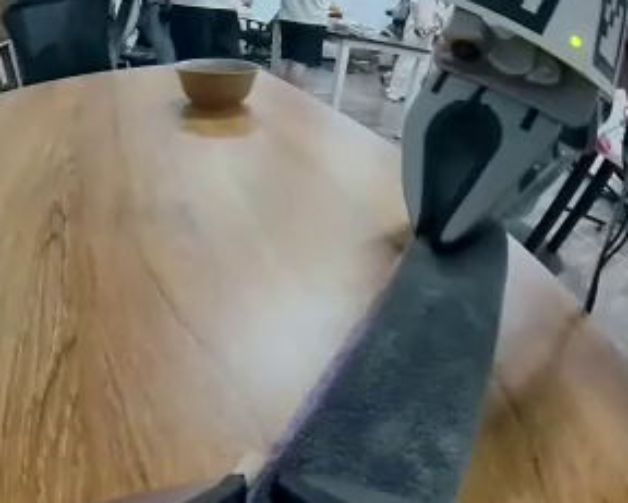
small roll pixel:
No small roll visible
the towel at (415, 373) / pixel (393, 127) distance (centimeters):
329.4
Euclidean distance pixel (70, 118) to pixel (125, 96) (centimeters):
10.6
